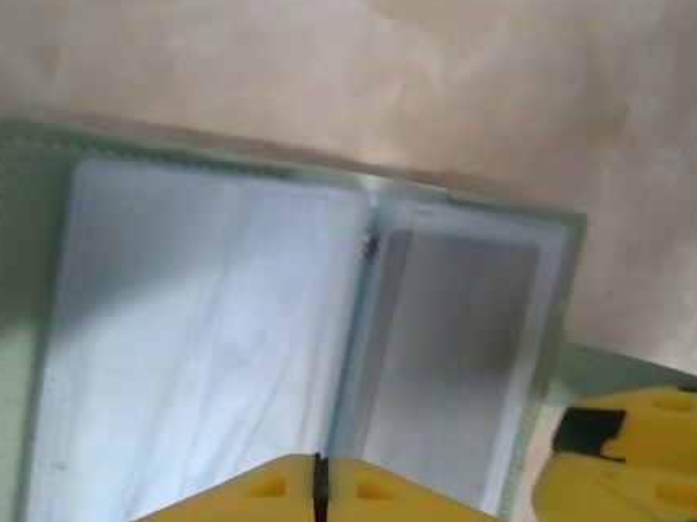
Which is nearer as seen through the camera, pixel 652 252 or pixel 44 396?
pixel 44 396

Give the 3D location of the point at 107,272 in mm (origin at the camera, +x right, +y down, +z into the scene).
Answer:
(-45, 2, 117)

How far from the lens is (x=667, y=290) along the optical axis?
0.777ft

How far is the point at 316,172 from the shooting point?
5.45 inches

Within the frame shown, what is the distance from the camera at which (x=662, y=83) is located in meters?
0.203

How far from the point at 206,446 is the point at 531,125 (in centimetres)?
11.7

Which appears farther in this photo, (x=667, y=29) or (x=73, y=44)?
(x=667, y=29)

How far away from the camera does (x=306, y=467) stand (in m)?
0.085

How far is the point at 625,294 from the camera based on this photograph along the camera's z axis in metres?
0.221

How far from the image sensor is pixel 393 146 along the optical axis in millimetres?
149

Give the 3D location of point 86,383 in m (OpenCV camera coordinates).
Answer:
(-0.051, 0.024, 0.120)

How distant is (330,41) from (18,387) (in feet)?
0.300

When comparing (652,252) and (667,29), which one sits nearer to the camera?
(667,29)

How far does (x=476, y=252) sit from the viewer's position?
166mm

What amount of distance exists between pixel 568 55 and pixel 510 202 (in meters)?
0.043

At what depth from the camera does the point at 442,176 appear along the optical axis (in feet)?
0.525

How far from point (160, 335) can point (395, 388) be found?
0.203 feet

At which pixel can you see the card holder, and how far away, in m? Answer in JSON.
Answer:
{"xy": [0, 349], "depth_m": 0.110}
